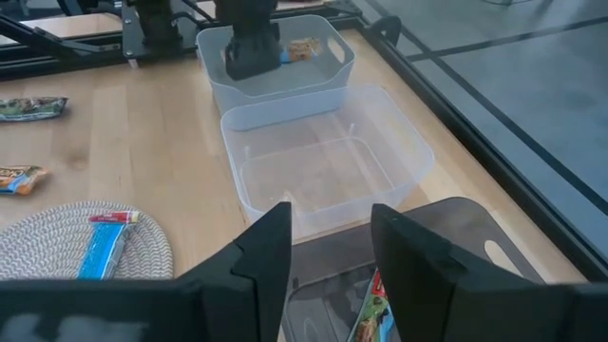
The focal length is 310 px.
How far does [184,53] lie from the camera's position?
518mm

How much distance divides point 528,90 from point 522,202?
2.200 meters

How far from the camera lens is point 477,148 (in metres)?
0.411

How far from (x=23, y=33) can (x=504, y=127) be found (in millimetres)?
2202

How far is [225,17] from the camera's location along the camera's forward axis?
0.334 metres

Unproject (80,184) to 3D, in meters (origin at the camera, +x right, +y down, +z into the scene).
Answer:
(-0.261, 0.016, 0.358)

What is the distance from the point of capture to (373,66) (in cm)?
54.2

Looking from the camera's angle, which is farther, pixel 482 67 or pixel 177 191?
pixel 482 67

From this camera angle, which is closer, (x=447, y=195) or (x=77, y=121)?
(x=447, y=195)

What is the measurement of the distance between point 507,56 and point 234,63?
8.836 feet

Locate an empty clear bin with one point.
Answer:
(323,162)

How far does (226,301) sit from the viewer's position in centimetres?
4.7

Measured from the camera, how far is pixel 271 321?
7.7 centimetres

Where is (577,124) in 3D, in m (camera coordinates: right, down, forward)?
(1.674, -0.283, 1.864)

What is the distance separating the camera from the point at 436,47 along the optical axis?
2352 millimetres

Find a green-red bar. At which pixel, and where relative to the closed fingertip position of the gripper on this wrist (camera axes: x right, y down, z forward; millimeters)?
(370,313), offset (46, 102, 150)

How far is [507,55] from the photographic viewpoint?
2.328 metres

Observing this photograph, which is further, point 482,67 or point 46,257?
point 482,67

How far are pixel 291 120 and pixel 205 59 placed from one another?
5.55 inches
